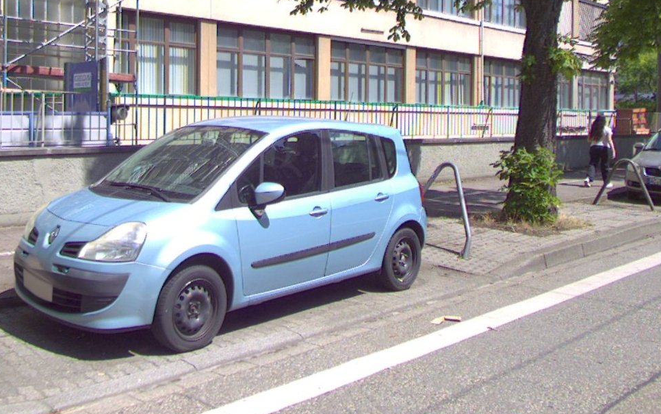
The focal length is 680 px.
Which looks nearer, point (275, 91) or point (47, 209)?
point (47, 209)

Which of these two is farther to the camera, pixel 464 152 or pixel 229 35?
pixel 229 35

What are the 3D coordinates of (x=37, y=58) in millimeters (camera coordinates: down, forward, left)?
(-3111, 14044, 6473)

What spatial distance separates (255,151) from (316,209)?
698 mm

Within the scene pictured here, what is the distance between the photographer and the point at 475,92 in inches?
1374

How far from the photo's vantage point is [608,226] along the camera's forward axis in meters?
10.1

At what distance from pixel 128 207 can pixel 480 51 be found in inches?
1267

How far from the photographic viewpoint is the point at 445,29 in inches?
1270

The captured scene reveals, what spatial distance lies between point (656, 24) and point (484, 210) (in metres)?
14.6

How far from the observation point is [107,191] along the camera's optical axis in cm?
502

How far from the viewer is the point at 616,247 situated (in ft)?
30.9

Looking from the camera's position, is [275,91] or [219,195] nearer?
[219,195]

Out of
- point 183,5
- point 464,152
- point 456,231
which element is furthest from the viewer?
point 183,5

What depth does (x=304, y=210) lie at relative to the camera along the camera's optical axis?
17.8 feet

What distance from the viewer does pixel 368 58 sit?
28.4 metres

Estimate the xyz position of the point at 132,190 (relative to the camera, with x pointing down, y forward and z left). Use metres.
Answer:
(-0.11, 5.01, 1.50)

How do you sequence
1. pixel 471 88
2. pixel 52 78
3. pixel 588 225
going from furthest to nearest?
pixel 471 88, pixel 52 78, pixel 588 225

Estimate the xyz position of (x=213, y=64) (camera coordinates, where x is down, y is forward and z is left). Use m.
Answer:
(-4.50, 21.94, 3.85)

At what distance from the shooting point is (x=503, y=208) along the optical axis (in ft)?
33.9

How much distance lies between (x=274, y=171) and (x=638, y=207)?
857 cm

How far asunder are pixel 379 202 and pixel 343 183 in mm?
381

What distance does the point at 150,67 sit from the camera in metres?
20.6

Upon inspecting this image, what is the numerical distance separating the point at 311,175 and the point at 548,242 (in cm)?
385
